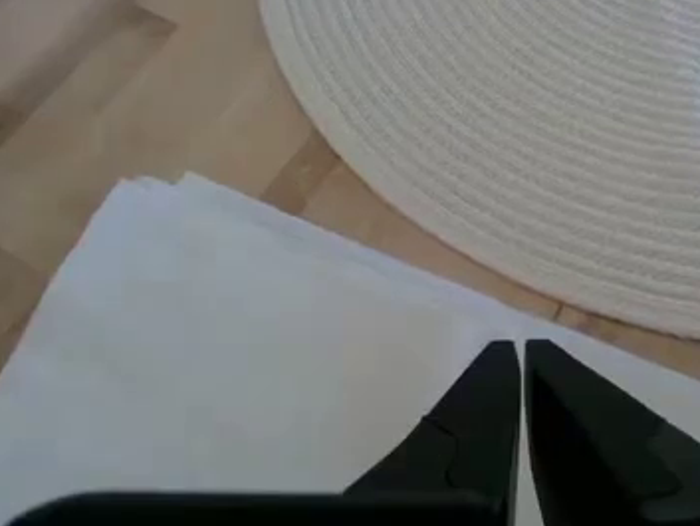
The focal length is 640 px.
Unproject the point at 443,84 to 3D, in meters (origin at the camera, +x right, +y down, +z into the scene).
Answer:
(0.033, -0.062, 0.221)

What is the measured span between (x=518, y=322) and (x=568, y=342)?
0.051ft

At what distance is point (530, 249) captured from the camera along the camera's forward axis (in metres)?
0.192

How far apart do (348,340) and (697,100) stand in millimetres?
139

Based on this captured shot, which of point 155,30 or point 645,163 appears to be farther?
point 155,30

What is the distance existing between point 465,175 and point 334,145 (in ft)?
0.152

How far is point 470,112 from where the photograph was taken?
8.44 inches

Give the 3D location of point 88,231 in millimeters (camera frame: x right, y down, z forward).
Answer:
(-86, -11, 228)

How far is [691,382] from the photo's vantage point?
169 millimetres

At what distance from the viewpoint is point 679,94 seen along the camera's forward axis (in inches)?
7.93

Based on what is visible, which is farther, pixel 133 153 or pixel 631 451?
pixel 133 153

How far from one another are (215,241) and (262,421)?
6.2cm

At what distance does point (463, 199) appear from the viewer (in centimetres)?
20.3

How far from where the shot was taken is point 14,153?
9.80 inches

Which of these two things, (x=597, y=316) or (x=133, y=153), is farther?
(x=133, y=153)

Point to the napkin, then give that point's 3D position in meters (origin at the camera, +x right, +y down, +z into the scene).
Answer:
(201, 376), at (-0.043, 0.033, 0.196)

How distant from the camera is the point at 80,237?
0.750 ft

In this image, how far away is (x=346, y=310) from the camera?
196 mm
